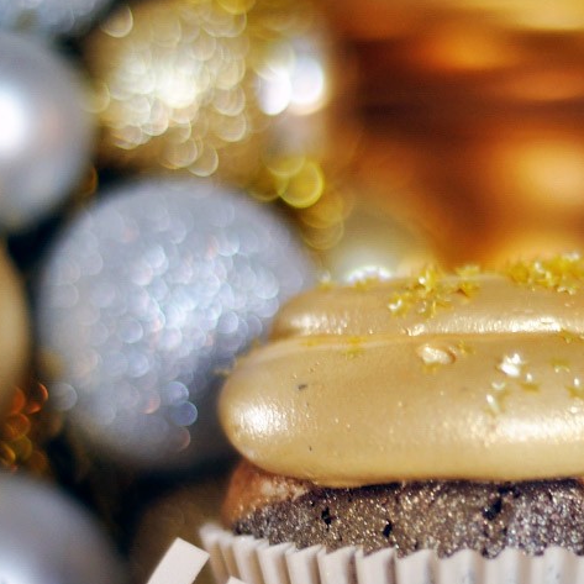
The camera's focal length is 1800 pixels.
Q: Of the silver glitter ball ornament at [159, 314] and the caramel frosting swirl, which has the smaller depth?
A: The caramel frosting swirl
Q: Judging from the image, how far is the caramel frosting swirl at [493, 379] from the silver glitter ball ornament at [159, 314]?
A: 7.3 centimetres
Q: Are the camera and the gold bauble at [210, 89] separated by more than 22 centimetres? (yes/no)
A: Yes
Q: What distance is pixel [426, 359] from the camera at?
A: 22.2 centimetres
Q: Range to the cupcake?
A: 22.5 centimetres
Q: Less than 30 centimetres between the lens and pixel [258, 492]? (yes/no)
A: Yes
